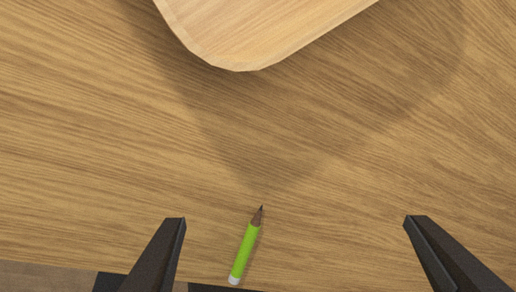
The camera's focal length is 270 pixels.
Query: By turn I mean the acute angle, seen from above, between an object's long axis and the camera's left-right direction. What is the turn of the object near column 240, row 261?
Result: 70°.
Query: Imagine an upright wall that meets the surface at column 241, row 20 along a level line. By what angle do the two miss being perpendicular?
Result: 0°.
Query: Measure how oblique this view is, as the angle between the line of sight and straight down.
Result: 27°.
